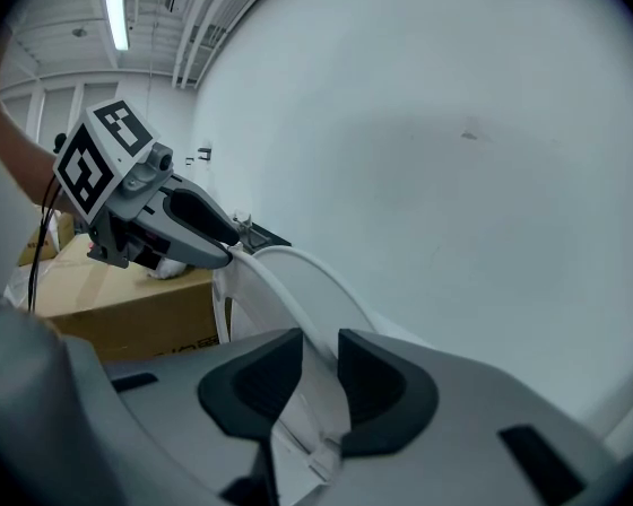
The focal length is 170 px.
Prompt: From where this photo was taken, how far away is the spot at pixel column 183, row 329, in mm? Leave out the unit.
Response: 358

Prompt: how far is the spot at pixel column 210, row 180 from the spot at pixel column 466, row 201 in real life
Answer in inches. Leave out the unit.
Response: 60.1

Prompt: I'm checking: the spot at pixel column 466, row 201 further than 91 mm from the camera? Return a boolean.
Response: true

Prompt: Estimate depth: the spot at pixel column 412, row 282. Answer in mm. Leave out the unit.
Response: 308

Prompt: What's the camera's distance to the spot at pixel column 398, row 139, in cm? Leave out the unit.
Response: 27.6

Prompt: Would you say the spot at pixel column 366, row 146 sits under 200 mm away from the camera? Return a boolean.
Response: false

